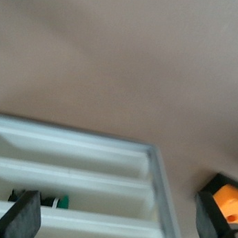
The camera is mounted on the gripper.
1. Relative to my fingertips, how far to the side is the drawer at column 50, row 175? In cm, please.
left 10.3 cm
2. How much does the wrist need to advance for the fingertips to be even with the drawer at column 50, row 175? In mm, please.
185 mm
